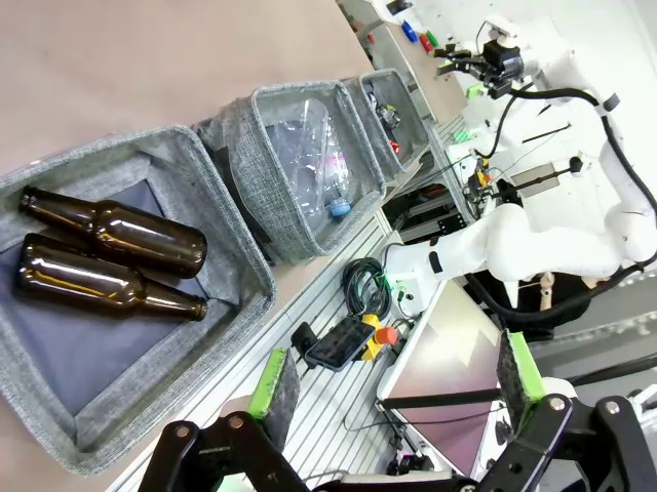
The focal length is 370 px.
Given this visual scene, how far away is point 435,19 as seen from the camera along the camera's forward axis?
2804mm

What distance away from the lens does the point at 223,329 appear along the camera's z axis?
15.33 inches

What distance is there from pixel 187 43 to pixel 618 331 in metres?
3.337

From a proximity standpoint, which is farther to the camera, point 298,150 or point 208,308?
point 298,150

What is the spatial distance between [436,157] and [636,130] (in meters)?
2.213

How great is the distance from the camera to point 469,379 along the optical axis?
1.081 metres

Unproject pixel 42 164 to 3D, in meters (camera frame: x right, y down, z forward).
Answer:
(-0.219, -0.067, 0.219)

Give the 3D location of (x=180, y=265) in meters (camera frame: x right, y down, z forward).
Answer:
(-0.148, 0.014, 0.352)

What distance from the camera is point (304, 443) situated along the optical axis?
63.2 centimetres

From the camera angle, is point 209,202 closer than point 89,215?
No

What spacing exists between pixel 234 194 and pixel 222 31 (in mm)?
322

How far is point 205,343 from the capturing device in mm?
373

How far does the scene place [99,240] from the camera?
0.289m

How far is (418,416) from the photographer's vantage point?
2.585ft

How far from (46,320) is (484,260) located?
2.828 ft

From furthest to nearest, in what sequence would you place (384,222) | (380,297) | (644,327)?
(644,327) > (384,222) > (380,297)

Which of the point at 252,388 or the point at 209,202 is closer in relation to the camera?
the point at 209,202

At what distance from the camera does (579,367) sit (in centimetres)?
236.1

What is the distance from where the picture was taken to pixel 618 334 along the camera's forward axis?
2.320m

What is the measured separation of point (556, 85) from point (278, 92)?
58.3 cm

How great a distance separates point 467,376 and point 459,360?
0.226 ft

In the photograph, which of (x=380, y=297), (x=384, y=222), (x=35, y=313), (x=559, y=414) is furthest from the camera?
(x=384, y=222)

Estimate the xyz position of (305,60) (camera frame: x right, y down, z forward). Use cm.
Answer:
(-4.9, -39.9, 70.9)
